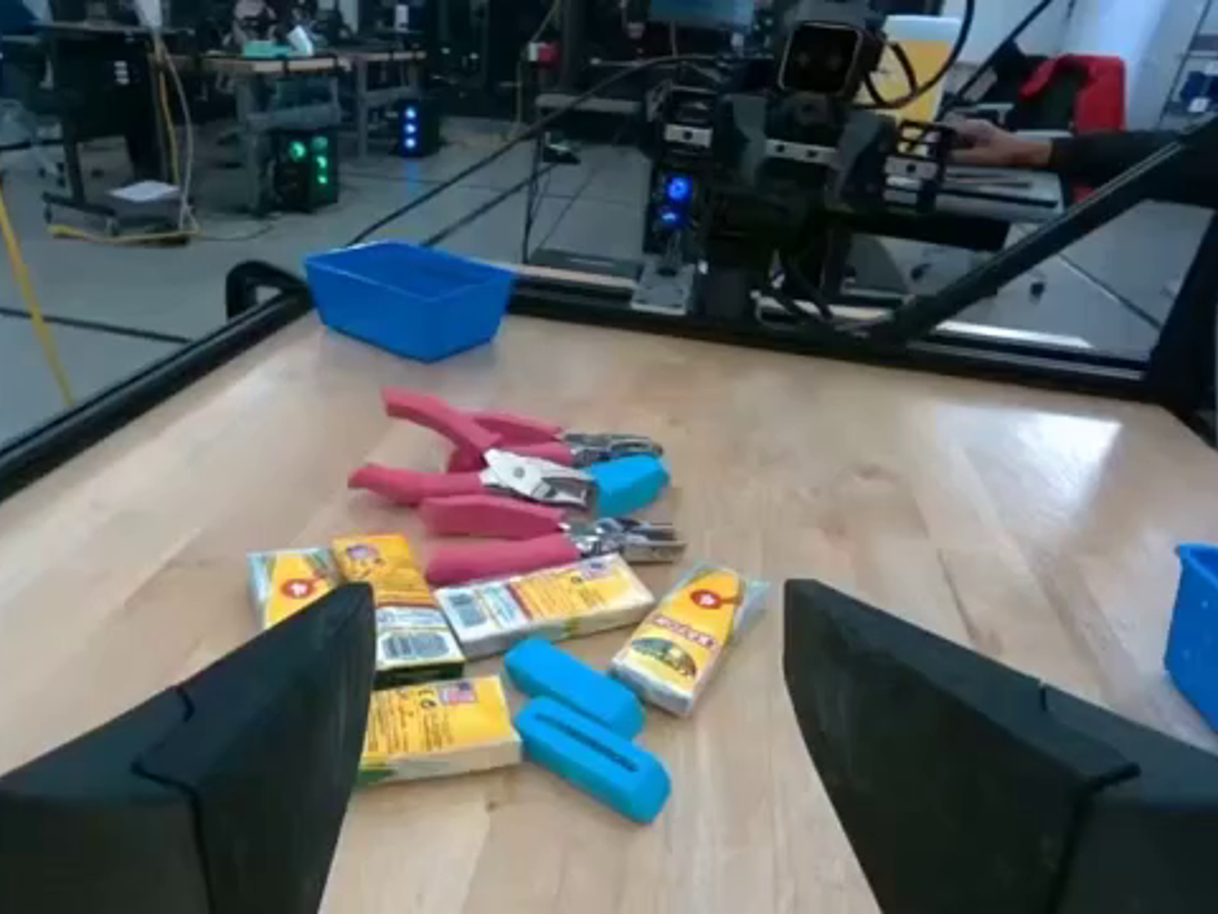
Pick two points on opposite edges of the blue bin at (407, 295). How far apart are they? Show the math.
Real span ≈ 15.9 cm
Opposite edges: (309, 275), (498, 323)
Span in pixels = √((498 − 309)² + (323 − 275)²) = 195 px
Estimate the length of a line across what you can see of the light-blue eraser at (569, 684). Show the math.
Real span ≈ 5.8 cm
Opposite edges: (507, 653), (643, 721)
Span in pixels = √((643 − 507)² + (721 − 653)²) = 152 px
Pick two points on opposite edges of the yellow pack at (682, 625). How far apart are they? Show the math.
Real span ≈ 3.2 cm
Opposite edges: (657, 607), (721, 652)
Span in pixels = √((721 − 657)² + (652 − 607)²) = 78 px
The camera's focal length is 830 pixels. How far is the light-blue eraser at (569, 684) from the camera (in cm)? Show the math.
Distance from the camera = focal length × real span / span in pixels = 830 × 5.8 / 152 = 31.7 cm
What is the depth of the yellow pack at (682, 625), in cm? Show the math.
Distance from the camera = focal length × real span / span in pixels = 830 × 3.2 / 78 = 34.1 cm
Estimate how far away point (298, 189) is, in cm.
460.1
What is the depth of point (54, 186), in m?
4.657
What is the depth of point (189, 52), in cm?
413.6
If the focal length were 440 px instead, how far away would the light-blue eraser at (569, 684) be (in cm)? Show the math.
Distance from the camera = focal length × real span / span in pixels = 440 × 5.8 / 152 = 16.8 cm
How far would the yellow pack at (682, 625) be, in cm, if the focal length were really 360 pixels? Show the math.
Distance from the camera = focal length × real span / span in pixels = 360 × 3.2 / 78 = 14.8 cm
